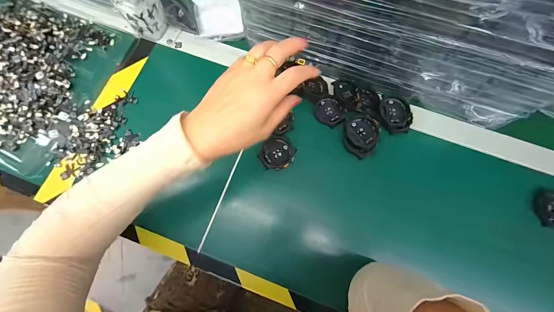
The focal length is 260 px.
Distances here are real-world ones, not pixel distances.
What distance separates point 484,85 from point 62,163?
61.2cm

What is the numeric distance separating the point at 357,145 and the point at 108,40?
0.45m

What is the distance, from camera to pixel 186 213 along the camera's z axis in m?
0.50

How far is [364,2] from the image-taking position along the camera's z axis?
1.009 feet

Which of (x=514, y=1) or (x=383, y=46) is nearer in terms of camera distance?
(x=514, y=1)

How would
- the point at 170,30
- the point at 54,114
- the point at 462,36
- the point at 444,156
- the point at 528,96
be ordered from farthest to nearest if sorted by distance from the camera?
the point at 444,156, the point at 170,30, the point at 54,114, the point at 528,96, the point at 462,36

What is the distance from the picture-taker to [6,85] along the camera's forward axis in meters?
0.41

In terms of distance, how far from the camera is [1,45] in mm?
422

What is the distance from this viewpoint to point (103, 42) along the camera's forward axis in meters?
0.44

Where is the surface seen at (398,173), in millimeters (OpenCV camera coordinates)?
(358, 51, 754)

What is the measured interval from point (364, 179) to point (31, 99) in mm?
827

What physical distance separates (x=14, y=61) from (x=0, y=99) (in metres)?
0.07

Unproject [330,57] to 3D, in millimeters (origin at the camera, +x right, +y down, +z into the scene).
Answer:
(85, -158, 408)

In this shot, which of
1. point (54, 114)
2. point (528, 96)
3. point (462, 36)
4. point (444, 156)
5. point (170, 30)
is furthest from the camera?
point (444, 156)

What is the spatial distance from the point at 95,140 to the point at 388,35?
17.55 inches

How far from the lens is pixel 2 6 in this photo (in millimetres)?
459

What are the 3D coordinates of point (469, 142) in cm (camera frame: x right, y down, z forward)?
(54.2, -3.9, 72.1)

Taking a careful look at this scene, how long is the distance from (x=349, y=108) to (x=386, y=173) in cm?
46.7

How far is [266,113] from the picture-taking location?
24.2 centimetres

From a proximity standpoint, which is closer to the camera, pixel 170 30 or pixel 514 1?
pixel 514 1

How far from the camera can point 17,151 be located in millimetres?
381

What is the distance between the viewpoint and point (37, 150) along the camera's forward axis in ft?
1.24

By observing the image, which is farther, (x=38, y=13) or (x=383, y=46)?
(x=38, y=13)
